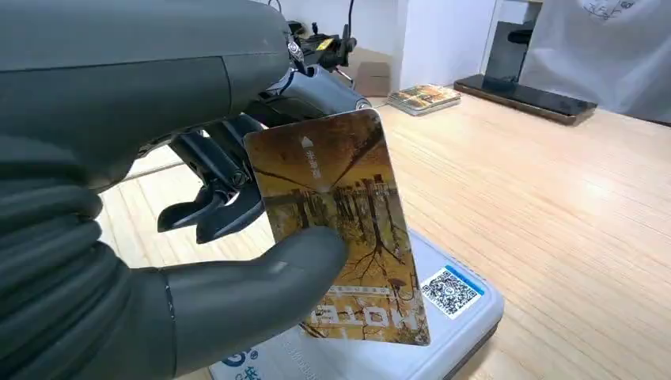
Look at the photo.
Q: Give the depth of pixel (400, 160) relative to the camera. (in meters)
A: 0.327m
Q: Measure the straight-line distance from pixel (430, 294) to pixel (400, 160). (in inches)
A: 6.9in
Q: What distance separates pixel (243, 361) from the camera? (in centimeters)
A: 14.7cm
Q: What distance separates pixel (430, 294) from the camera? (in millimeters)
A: 173mm
